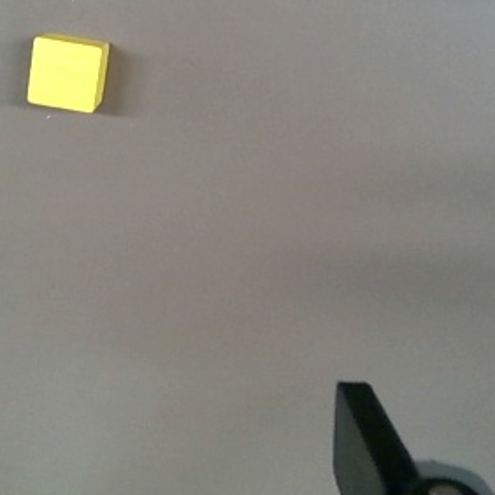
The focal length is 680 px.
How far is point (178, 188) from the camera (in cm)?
56.4
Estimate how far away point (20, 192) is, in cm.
56.7
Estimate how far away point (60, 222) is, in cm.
57.3
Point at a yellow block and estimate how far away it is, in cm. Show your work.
Pixel: (67, 65)
Edges: (30, 67), (105, 77)
Span in the image = √((105 - 30)² + (77 - 67)²) = 76 px
Actual span ≈ 5.5 cm
Distance = focal length × actual span / span in the image = 680 × 5.5 / 76 = 49.2 cm
